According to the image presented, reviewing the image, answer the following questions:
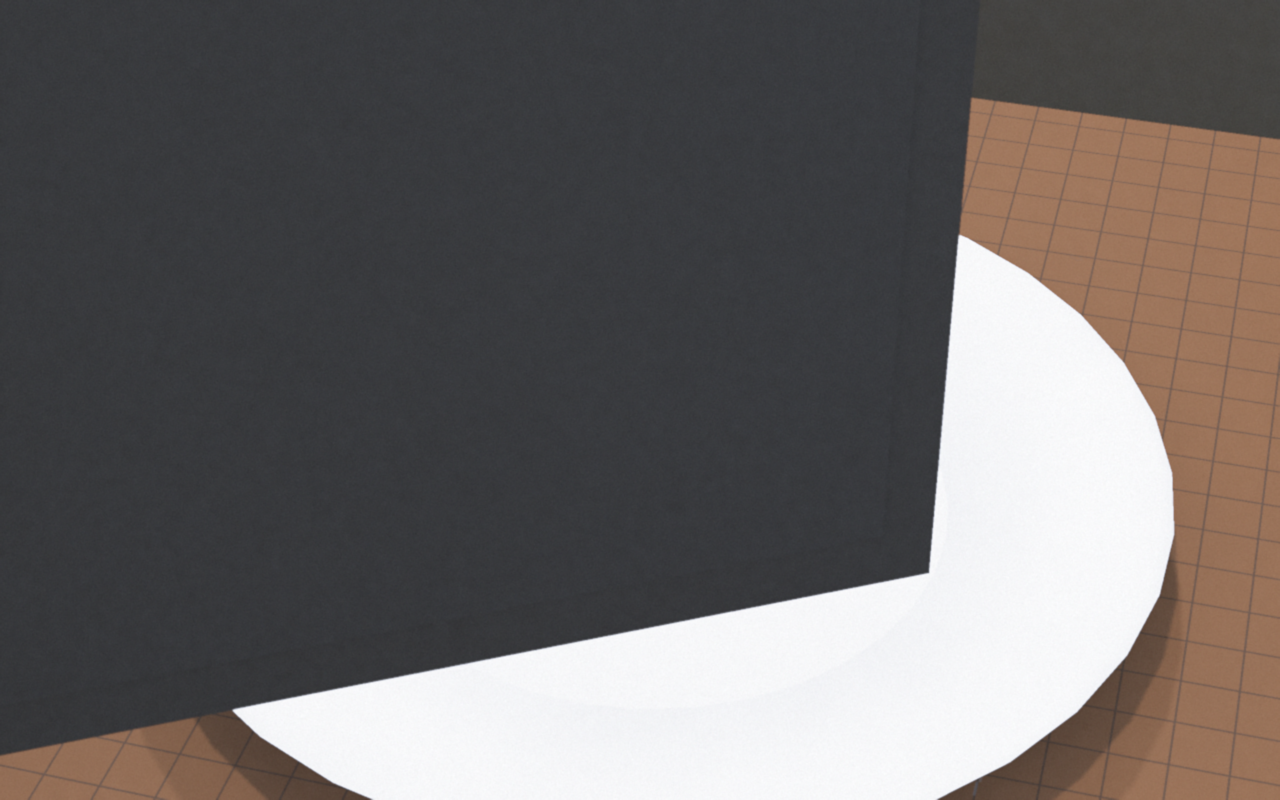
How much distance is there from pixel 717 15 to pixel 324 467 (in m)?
0.088

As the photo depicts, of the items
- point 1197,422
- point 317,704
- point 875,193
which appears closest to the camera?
point 875,193

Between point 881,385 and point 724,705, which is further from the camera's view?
point 724,705

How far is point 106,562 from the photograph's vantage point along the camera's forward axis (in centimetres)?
36.1

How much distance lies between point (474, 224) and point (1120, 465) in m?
0.322

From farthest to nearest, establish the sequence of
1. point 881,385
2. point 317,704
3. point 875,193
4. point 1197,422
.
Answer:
point 1197,422
point 317,704
point 881,385
point 875,193

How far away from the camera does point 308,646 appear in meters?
0.383

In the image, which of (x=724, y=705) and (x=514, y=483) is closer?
(x=514, y=483)

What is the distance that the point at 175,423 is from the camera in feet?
1.145

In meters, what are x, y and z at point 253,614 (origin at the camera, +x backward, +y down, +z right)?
(-0.375, 0.032, -0.058)

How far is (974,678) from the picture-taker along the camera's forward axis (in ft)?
1.881

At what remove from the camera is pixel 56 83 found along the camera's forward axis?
311mm

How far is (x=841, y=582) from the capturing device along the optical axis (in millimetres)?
405

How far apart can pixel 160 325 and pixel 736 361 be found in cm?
8.6

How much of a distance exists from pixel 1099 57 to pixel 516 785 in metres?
0.599

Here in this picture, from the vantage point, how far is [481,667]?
58.9 centimetres

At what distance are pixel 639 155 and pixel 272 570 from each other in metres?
0.086

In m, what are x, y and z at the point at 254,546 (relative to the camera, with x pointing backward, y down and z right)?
(-0.367, 0.022, -0.057)

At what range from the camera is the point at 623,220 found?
34.8 centimetres

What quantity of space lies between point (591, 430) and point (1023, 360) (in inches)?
12.34

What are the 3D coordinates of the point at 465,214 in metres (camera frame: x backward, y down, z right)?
(-0.340, -0.025, -0.024)

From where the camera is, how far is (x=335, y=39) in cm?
31.8

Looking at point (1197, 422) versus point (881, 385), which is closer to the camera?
point (881, 385)
